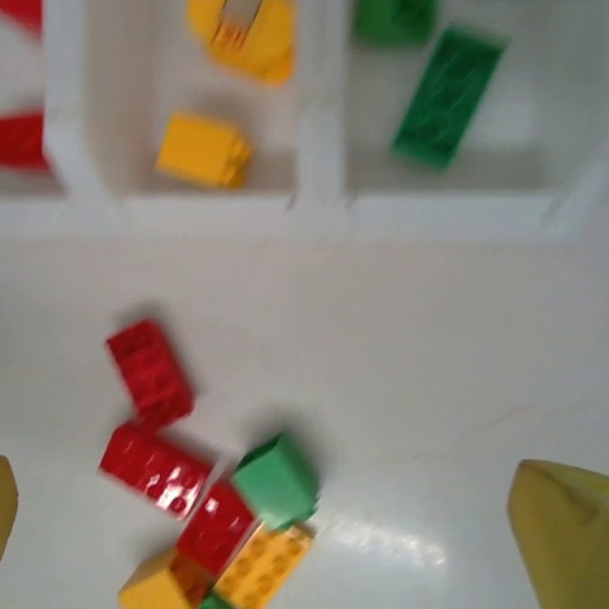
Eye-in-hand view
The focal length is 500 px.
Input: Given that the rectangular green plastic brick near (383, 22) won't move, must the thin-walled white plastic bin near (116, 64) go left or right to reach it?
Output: right
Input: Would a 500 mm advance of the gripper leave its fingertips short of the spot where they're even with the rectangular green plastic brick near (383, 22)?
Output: no
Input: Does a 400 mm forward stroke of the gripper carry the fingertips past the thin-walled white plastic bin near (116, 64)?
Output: yes
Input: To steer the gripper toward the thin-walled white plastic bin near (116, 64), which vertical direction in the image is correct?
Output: up
